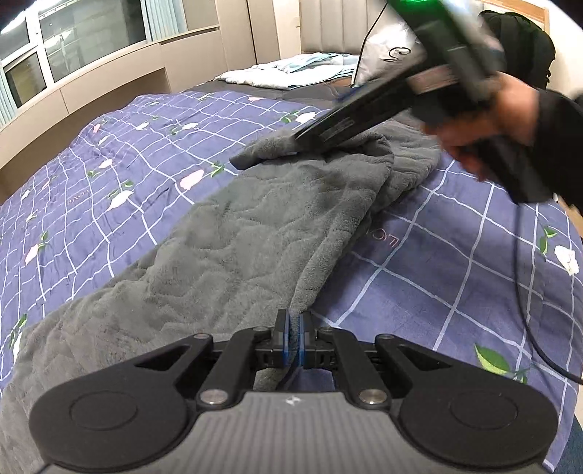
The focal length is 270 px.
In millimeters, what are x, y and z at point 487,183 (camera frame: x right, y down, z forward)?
(246, -89, 272)

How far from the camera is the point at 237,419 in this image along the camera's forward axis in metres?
0.052

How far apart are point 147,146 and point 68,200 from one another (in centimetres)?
21.5

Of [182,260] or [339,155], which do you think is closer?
[182,260]

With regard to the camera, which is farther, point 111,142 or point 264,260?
point 111,142

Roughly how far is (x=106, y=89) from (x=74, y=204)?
4.056ft

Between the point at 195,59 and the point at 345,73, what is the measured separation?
1.145 metres

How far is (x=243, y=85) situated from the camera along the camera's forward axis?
2.941 ft

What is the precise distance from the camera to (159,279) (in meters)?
0.193

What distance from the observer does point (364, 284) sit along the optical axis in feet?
0.677

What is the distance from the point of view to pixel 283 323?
0.120 m

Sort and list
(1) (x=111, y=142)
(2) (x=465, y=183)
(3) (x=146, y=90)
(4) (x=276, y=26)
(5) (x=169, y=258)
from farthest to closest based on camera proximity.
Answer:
(4) (x=276, y=26) > (3) (x=146, y=90) > (1) (x=111, y=142) > (2) (x=465, y=183) > (5) (x=169, y=258)

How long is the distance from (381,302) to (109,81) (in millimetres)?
1735

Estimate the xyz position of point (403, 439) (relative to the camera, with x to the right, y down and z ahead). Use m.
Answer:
(0.023, 0.039, 0.044)

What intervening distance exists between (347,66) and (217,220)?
1064 mm

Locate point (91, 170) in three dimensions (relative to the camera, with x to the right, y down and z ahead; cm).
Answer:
(-50.3, -20.6, 51.0)

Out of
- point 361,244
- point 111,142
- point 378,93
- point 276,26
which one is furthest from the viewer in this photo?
point 276,26

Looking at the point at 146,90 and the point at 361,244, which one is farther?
the point at 146,90

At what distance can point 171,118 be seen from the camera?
60.7cm

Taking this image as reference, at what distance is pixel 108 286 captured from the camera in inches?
8.21

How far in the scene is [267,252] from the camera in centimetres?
20.8

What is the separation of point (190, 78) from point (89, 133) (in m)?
0.969

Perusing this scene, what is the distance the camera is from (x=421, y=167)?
284 millimetres
